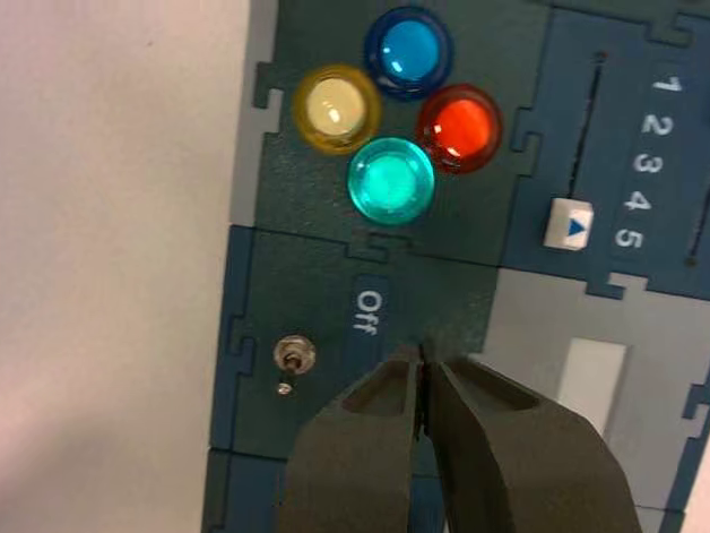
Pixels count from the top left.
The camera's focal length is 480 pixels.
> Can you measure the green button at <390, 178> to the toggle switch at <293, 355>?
8.3 centimeters
